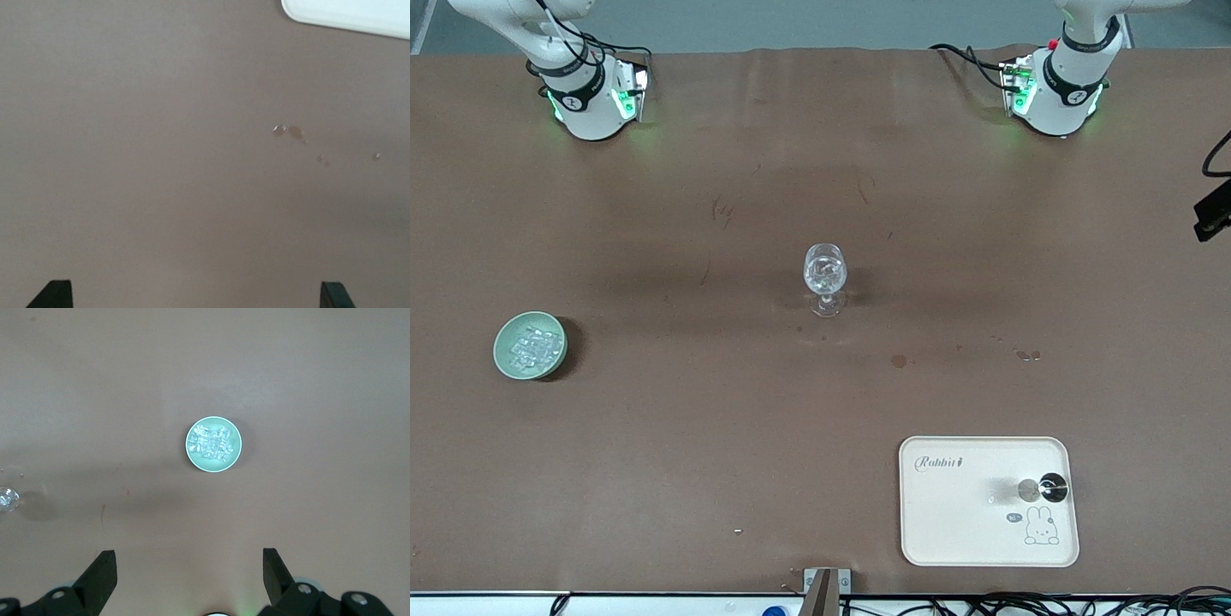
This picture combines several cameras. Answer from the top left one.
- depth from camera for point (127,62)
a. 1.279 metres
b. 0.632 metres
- b. 0.632 metres
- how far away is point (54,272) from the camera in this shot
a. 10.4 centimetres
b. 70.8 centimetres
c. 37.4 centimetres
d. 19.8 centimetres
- b. 70.8 centimetres
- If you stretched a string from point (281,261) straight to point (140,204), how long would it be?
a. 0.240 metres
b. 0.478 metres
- a. 0.240 metres
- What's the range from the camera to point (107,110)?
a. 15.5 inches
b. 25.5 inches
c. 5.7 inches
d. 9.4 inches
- b. 25.5 inches
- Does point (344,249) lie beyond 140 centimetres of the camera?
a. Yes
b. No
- b. No
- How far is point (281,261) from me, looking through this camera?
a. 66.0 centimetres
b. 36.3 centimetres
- a. 66.0 centimetres
